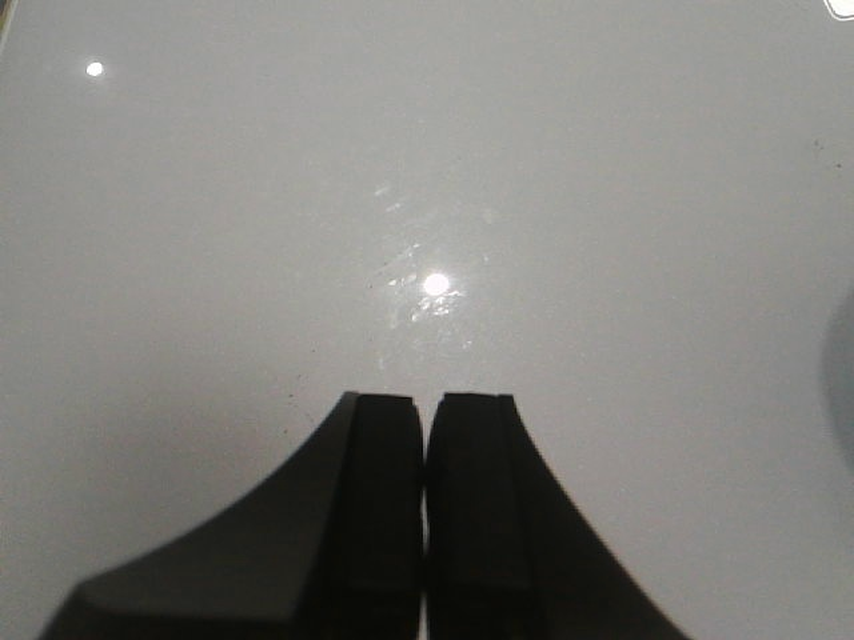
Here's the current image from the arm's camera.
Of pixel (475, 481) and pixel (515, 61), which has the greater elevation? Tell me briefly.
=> Pixel (475, 481) is higher.
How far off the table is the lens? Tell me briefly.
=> It's 348 mm up.
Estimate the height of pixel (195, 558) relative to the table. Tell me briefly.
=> It's 278 mm up.
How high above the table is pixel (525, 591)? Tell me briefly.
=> Its height is 270 mm.
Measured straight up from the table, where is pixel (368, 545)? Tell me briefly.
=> Its height is 267 mm.
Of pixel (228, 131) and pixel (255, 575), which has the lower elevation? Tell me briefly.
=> It's pixel (228, 131).
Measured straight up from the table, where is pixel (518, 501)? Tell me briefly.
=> It's 258 mm up.
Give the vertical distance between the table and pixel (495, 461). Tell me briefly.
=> Its height is 251 mm.
